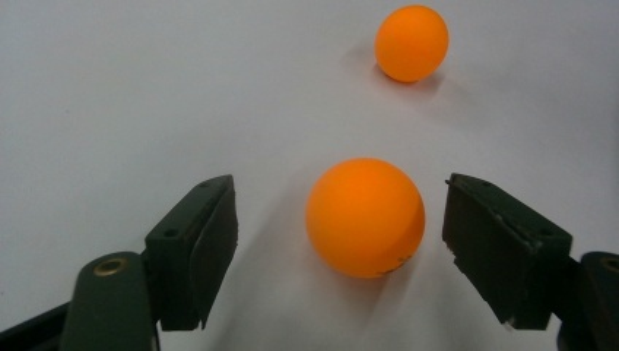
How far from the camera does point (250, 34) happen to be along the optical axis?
205 millimetres

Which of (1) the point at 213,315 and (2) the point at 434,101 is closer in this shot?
(1) the point at 213,315

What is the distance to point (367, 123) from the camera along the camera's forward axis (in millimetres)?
165

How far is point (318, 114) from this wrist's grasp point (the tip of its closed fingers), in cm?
6.6

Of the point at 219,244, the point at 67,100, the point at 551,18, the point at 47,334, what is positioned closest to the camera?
the point at 47,334

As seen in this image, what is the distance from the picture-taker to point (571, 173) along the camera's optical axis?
157mm

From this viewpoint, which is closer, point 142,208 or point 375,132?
point 142,208

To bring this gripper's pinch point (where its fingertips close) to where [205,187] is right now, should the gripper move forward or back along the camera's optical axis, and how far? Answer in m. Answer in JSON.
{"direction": "back", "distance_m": 0.024}

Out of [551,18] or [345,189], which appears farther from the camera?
[551,18]

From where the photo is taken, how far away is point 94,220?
0.399 feet

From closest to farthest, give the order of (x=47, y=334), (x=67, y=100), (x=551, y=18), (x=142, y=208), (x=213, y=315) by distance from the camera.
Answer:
1. (x=47, y=334)
2. (x=213, y=315)
3. (x=142, y=208)
4. (x=67, y=100)
5. (x=551, y=18)

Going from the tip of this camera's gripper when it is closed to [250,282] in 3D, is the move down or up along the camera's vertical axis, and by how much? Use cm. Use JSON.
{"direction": "down", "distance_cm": 3.1}

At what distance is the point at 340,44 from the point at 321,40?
0.51 inches

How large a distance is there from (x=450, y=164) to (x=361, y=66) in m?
0.082

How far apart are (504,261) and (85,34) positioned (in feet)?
0.789

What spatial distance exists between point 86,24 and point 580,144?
0.298 m

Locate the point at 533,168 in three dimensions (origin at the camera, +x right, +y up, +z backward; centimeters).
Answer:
(11.2, 0.3, -15.7)

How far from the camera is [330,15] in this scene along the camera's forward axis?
227 millimetres

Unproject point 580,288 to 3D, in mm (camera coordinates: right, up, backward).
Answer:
(52, -22, -60)

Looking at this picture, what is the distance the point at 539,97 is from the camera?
7.54 inches

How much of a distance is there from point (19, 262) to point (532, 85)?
271 mm

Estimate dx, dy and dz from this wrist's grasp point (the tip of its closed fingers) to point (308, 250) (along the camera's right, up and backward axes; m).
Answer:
(-0.010, -0.021, -0.008)

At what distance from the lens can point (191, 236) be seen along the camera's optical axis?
0.067 meters

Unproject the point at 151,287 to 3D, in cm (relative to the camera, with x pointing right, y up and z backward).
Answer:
(-3.2, -2.2, -6.3)

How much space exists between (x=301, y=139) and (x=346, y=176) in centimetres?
6.1

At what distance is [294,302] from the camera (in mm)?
110

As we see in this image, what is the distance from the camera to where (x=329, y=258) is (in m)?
0.101
